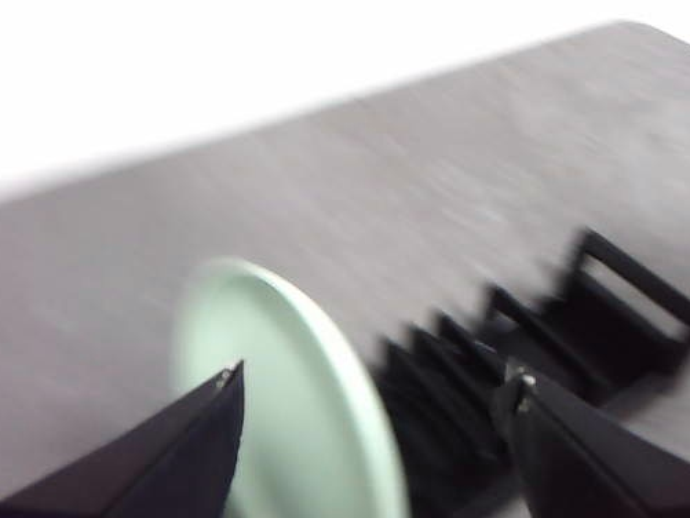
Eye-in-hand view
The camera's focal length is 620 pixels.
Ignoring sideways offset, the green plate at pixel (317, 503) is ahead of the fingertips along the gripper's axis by 158 mm.
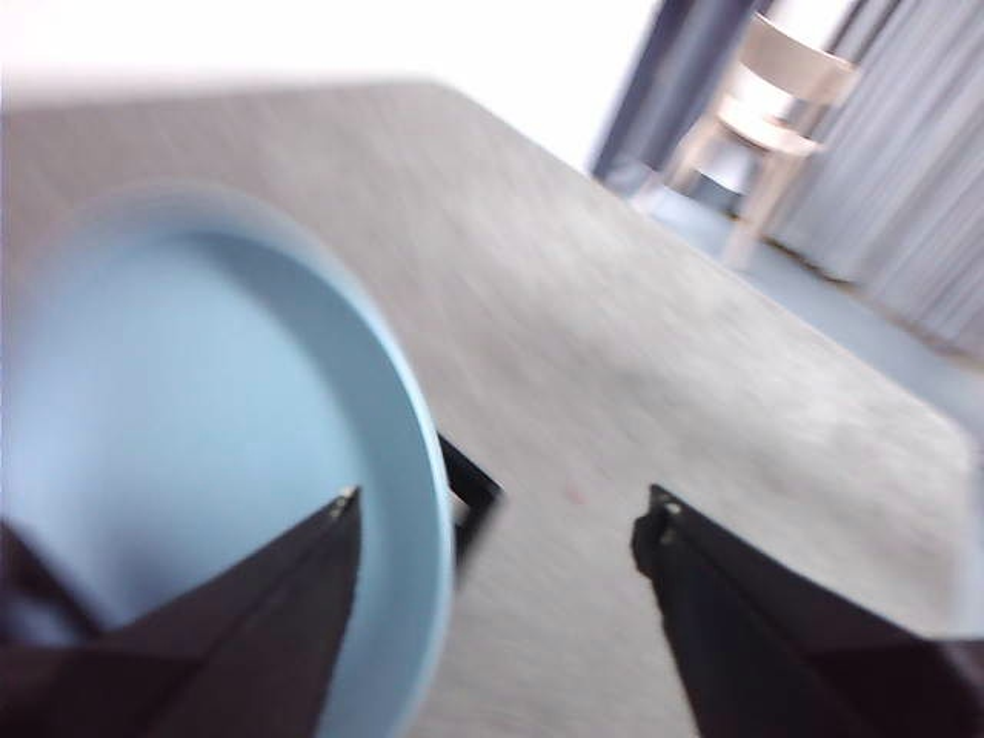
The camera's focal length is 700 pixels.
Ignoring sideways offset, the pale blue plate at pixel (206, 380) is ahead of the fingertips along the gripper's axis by 145 mm.
